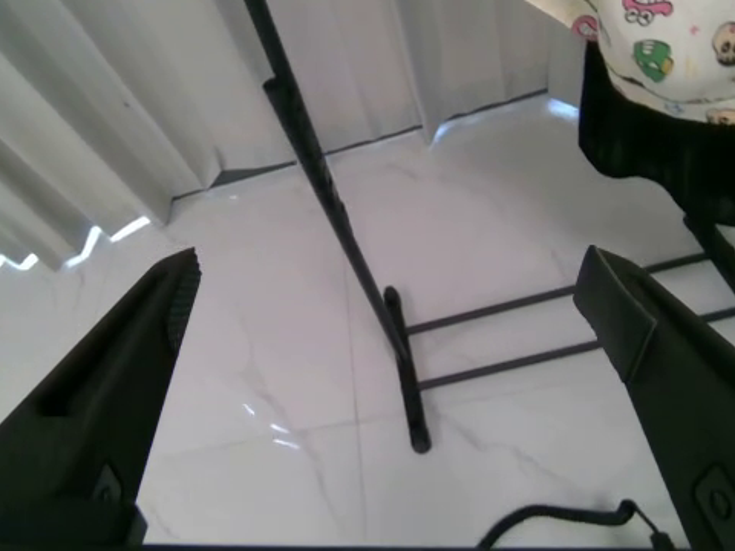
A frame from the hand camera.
- depth to the point at column 8, row 254: 1.68 metres.
- the point at column 204, row 55 distance from lens: 1.32 metres.
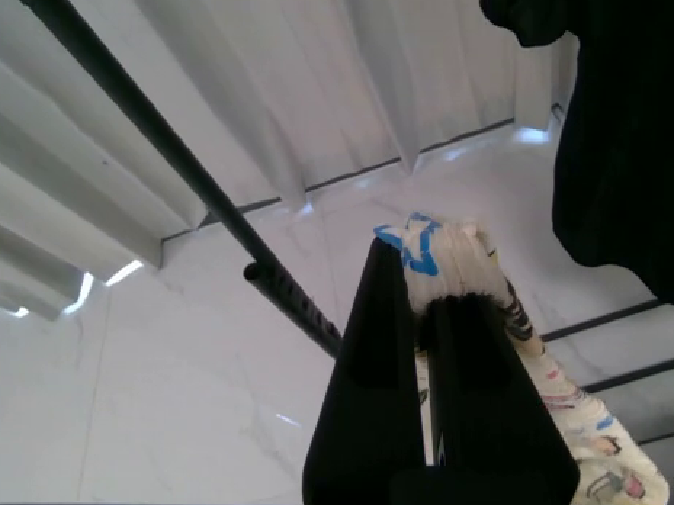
- depth to the point at column 349, row 174: 1.59 metres.
- the point at column 490, row 116 distance from lens: 1.46 metres.
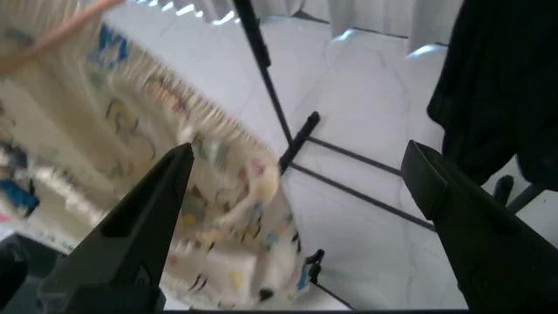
- depth to the point at column 359, row 179: 1.07 metres.
- the point at column 385, row 199 distance from lens: 1.00 metres.
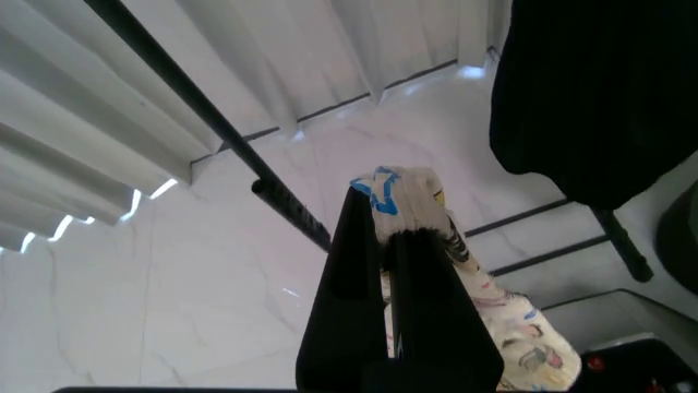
- depth to the point at column 151, row 132: 1.44 metres.
- the point at column 113, row 326 distance from lens: 1.41 metres.
